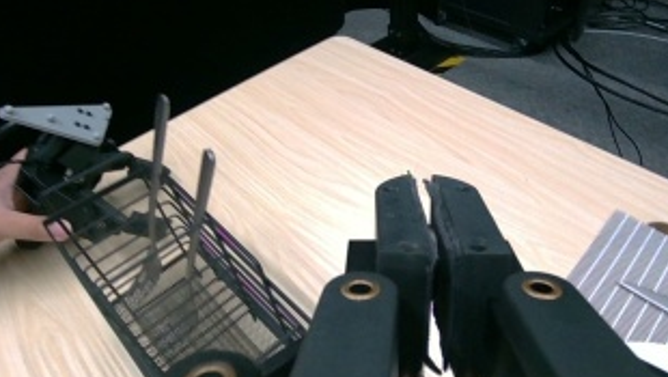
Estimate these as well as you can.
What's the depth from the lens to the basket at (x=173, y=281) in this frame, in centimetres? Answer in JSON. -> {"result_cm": 44.6}
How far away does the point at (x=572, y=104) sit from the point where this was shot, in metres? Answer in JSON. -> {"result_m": 1.523}
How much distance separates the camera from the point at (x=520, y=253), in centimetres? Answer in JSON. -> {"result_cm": 42.2}
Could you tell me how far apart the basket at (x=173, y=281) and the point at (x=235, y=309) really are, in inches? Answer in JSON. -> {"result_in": 2.8}
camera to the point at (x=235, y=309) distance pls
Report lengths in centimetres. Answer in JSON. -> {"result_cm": 41.9}
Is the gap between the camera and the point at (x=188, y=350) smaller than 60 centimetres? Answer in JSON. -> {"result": true}
